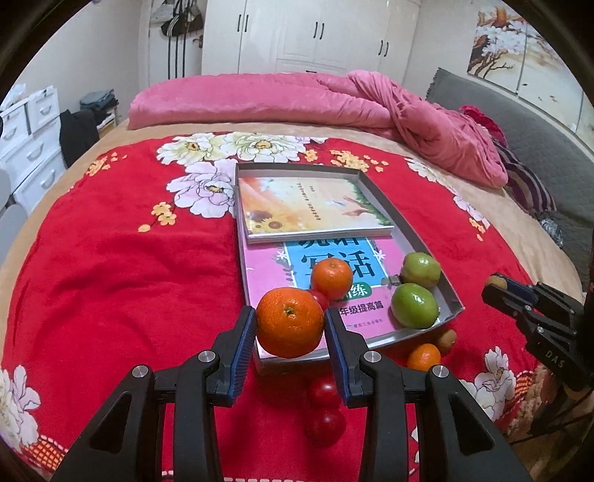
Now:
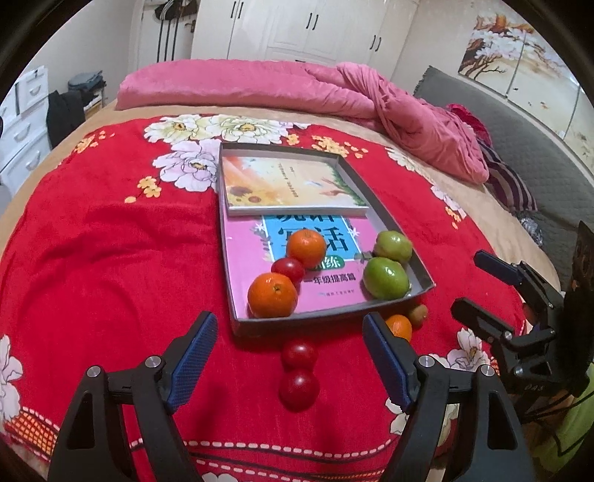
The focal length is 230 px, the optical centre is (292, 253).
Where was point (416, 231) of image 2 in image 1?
[441, 247]
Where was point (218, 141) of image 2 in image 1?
[234, 161]
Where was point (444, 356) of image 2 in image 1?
[471, 381]
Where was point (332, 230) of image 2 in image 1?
[358, 254]
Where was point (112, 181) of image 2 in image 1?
[125, 207]
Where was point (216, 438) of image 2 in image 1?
[239, 475]
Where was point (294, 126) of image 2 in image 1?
[311, 141]
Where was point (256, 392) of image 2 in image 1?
[281, 429]
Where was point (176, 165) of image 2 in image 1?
[191, 188]
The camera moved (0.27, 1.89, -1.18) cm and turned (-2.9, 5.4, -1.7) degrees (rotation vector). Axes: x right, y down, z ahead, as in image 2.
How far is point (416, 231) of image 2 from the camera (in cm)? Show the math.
Match in image 1: (441, 247)
Lens distortion: too large to triangulate
Depth ≈ 34.2 cm
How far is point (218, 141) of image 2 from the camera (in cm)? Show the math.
Match in image 1: (234, 161)
Lens distortion: too large to triangulate
Depth ≈ 37.1 cm
